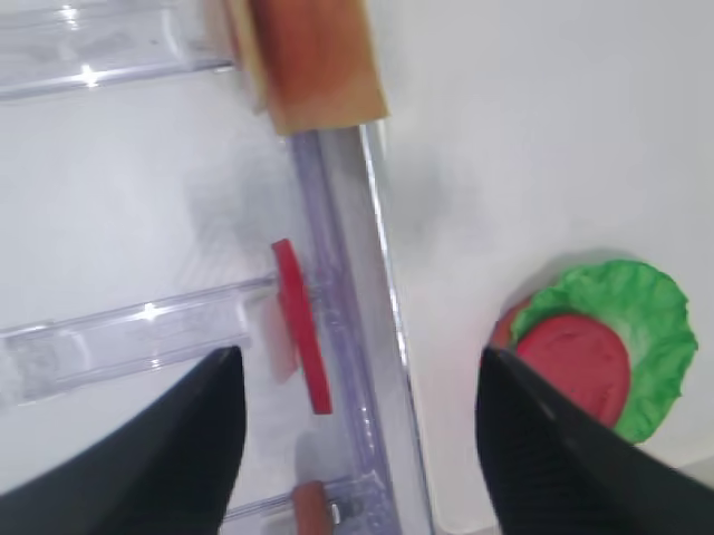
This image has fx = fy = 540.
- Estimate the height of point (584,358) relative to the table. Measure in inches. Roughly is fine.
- 1 inch
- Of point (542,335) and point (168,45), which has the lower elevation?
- point (168,45)
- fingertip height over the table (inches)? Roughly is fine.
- 7 inches
